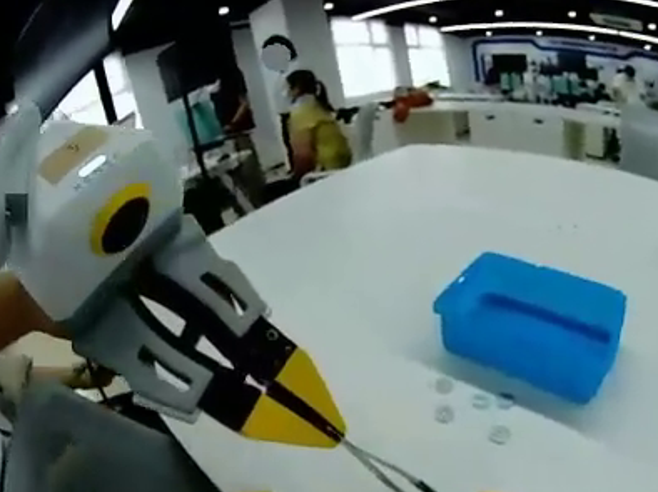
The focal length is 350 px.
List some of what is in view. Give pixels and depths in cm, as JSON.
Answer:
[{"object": "blue container", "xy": [531, 322], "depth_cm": 32.1}, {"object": "tweezers", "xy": [394, 477], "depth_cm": 21.3}]

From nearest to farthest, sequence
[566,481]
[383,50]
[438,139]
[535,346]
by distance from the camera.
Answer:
[566,481]
[535,346]
[438,139]
[383,50]

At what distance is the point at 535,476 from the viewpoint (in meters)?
0.179

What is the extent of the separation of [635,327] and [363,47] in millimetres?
6013

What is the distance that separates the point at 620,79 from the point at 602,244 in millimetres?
5076

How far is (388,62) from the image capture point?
5.587 m

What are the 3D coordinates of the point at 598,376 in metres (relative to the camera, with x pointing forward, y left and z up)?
(0.197, -0.204, -0.089)

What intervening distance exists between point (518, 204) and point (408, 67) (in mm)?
6019

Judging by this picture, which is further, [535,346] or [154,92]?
[154,92]

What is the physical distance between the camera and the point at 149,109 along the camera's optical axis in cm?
385.8

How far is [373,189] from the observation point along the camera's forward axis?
0.840 meters

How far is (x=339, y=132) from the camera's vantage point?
79.04 inches

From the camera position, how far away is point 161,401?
126mm

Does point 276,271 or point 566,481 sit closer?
point 566,481

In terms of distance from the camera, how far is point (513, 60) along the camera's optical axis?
14.295ft

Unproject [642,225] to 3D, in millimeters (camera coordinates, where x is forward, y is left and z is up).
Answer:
(468, -569, 78)

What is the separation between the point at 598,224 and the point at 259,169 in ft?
7.848

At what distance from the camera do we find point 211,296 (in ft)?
0.503
